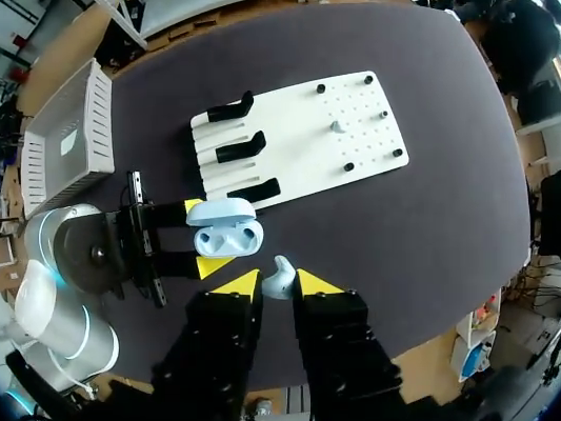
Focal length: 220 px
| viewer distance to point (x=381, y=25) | 279mm |
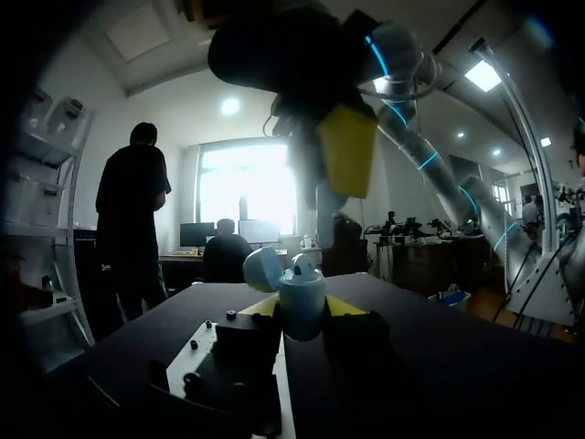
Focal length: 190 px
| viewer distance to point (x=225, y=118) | 2172mm |
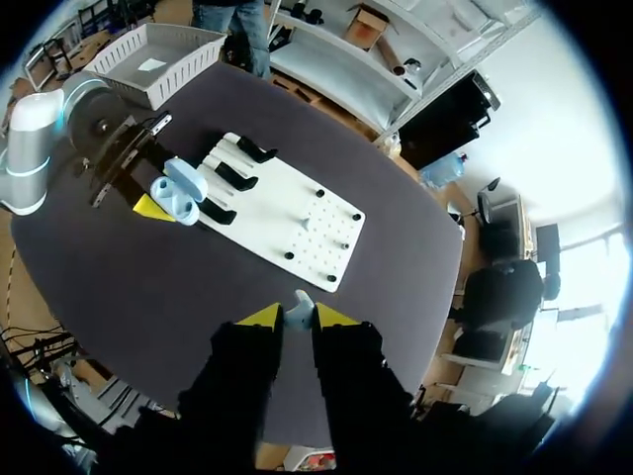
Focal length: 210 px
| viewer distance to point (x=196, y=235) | 286mm |
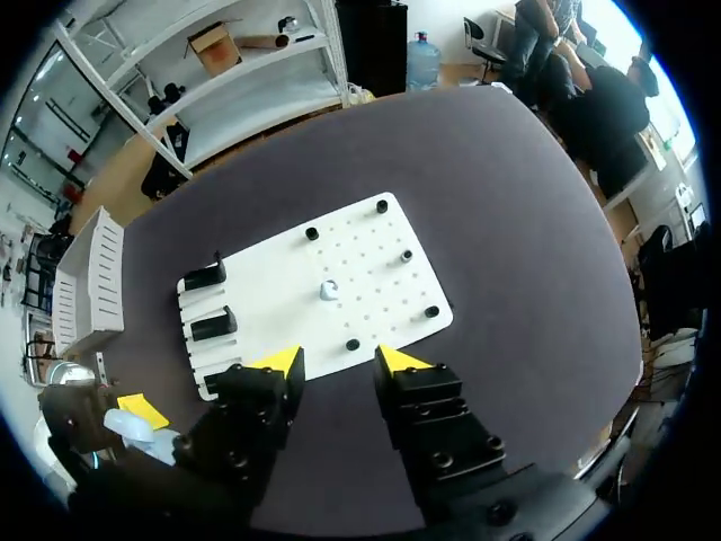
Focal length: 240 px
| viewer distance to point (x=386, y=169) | 277mm |
